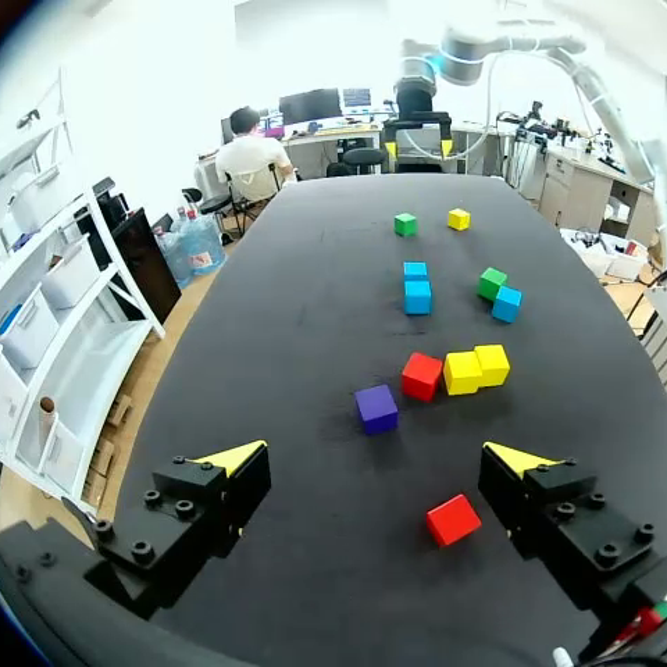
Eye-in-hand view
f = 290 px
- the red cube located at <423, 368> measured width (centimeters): 3.3
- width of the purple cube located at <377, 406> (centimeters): 3.1
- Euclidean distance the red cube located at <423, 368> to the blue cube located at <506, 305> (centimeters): 14.8
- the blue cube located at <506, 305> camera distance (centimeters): 33.0
